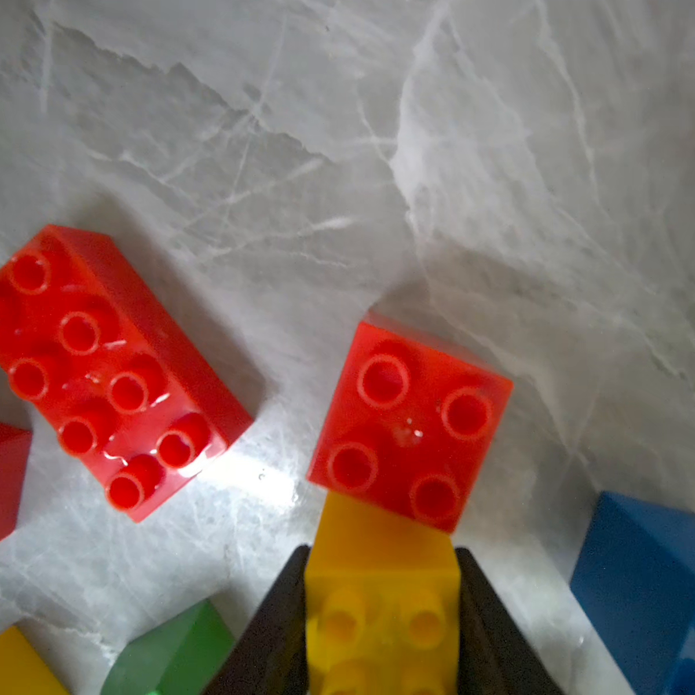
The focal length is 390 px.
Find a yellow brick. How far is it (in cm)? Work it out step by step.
Location: (380, 570)
Edge pixels: (306, 593), (458, 593)
Apparent span = 458 - 306 = 152 px
Physical span ≈ 3.0 cm
Distance = focal length · physical span / apparent span = 390 · 3.0 / 152 = 7.7 cm
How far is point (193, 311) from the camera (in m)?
0.111
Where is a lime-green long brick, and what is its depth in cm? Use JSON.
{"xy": [172, 659], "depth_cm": 10.4}
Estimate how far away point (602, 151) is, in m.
0.105
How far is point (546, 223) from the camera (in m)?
0.107
